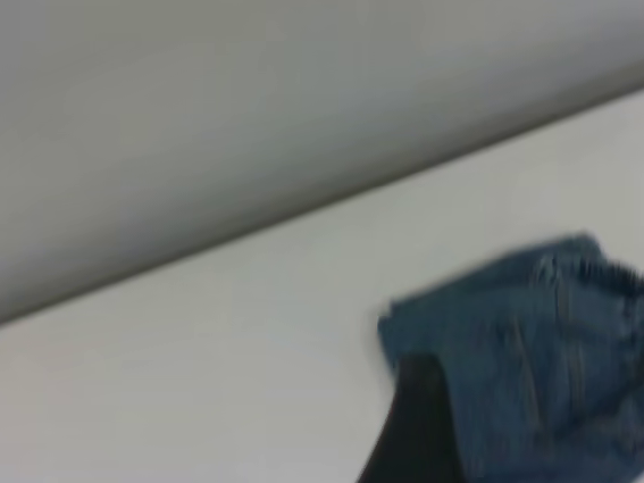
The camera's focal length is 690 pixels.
<question>Please give distance of the plain grey wall at (260, 82) from the pants at (543, 366). Round it.</question>
<answer>Roughly 36 cm</answer>
<question>Please give distance of the spot at pixel (74, 207) from the spot at pixel (340, 443). Round it.</question>
<answer>Roughly 34 cm</answer>
<question>Please give distance of the spot at pixel (587, 3) from the spot at pixel (155, 458). Round it.</question>
<answer>Roughly 64 cm</answer>
<question>Please give distance of the spot at pixel (198, 298) from the spot at pixel (544, 292). Round it.</question>
<answer>Roughly 34 cm</answer>
<question>Which one is farther, camera-wise: the pants at (543, 366) or the spot at pixel (74, 207)?</question>
<answer>The spot at pixel (74, 207)</answer>
